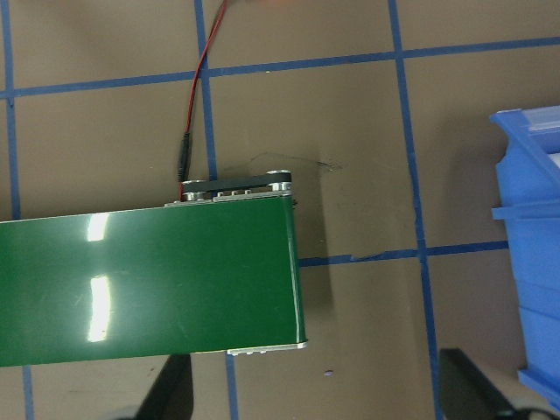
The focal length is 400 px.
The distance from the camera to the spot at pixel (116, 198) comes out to 486 mm.
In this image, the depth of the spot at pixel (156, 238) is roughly 419 mm.
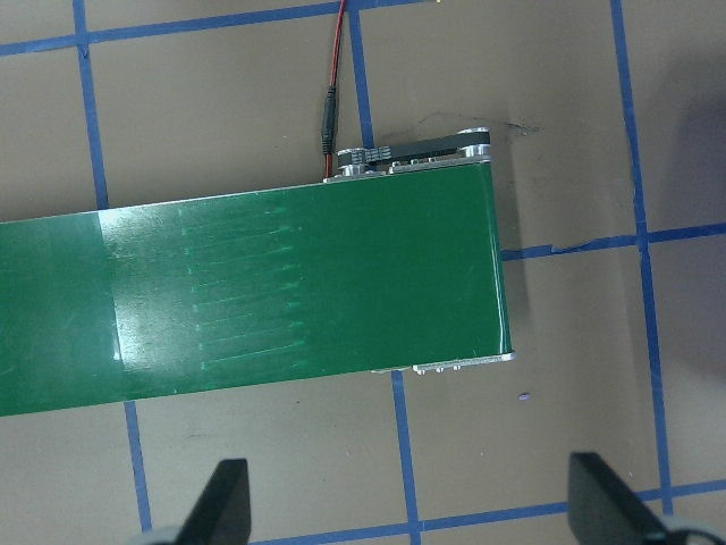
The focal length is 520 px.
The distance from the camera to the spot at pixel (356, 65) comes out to 468 mm.
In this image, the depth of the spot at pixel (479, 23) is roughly 468 mm.
